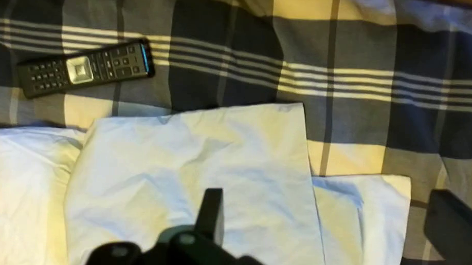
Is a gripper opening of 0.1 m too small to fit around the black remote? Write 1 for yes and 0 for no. 0
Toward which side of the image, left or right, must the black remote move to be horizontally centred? right
